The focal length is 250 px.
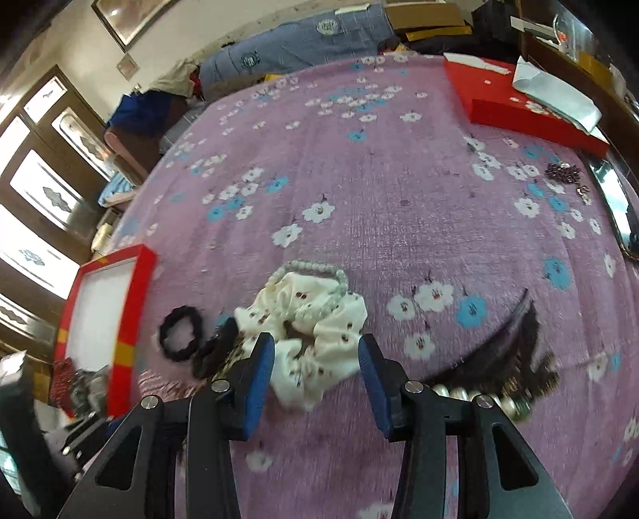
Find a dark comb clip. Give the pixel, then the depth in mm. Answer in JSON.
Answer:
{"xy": [503, 352], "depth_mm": 118}

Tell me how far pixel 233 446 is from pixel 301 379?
90 millimetres

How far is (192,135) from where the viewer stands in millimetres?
438

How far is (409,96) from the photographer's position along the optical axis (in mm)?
264

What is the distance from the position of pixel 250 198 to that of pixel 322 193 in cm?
8.4

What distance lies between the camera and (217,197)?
279 millimetres

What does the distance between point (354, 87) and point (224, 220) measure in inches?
12.19

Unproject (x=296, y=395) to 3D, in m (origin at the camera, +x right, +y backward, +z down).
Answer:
(-0.011, -0.127, 0.068)

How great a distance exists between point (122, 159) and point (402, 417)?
6.886ft

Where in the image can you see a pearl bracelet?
[315,267]

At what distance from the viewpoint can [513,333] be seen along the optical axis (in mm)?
119

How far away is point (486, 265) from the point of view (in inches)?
5.72

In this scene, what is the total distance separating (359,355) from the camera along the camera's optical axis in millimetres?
115

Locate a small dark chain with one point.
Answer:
(562,171)

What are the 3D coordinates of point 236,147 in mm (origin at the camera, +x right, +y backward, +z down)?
(-121, -327, -196)

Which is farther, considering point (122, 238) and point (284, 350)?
point (122, 238)

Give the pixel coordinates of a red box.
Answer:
[520, 103]

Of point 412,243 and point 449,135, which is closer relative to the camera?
point 412,243

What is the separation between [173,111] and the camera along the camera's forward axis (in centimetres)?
131.8

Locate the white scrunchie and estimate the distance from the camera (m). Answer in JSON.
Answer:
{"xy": [311, 323], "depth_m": 0.147}

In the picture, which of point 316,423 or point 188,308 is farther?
point 188,308

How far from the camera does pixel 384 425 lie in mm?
67
